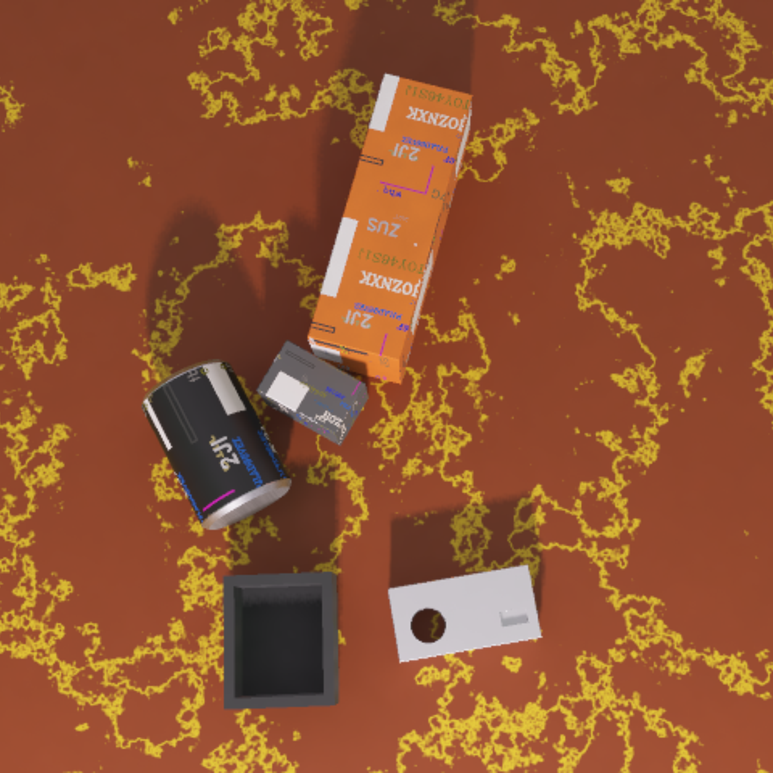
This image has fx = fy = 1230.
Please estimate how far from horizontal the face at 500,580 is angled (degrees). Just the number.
0
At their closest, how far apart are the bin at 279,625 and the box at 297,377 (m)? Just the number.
0.100
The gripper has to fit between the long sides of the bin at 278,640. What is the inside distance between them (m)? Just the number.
0.064
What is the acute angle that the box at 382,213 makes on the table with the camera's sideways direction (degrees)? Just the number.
75
